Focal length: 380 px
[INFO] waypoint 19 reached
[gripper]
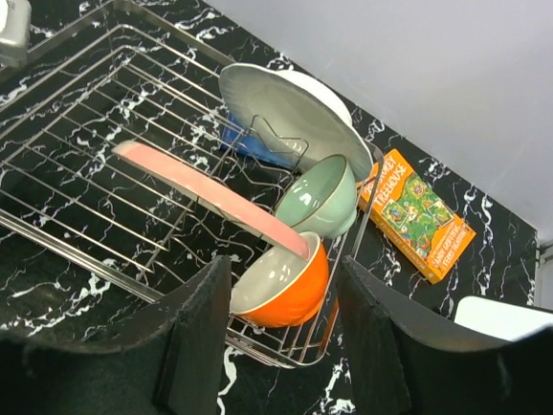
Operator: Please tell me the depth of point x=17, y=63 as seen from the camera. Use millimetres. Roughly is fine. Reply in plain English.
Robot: I'd estimate 264 millimetres.
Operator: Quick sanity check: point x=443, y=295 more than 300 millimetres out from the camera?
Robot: yes
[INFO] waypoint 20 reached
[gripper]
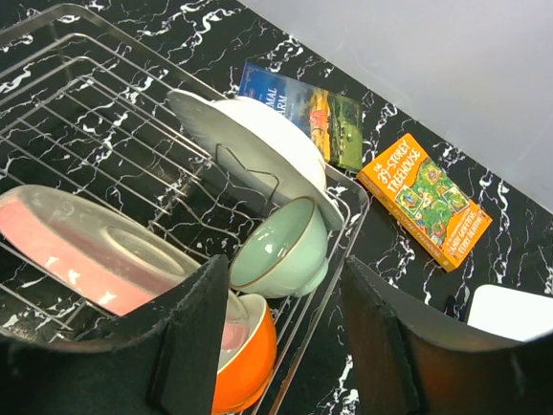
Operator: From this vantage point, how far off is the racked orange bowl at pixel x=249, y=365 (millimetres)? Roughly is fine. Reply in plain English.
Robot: I'd say 262 millimetres.
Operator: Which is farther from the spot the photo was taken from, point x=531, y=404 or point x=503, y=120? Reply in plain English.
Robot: That would be point x=503, y=120.
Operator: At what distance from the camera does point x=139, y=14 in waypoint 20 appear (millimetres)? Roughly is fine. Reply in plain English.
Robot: I'd estimate 602 millimetres.
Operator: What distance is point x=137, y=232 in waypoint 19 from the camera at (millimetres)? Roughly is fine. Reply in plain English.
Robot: I'd say 449 millimetres.
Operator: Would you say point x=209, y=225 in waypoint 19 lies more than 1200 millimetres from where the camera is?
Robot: no
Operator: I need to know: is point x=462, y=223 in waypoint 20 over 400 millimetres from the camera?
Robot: yes
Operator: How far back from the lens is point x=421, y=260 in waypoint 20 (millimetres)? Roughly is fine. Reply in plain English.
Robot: I'd estimate 540 millimetres.
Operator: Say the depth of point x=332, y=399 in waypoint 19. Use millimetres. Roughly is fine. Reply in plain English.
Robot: Its depth is about 424 millimetres.
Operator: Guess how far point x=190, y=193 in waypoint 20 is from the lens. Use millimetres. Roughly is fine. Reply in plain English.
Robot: 476 millimetres.
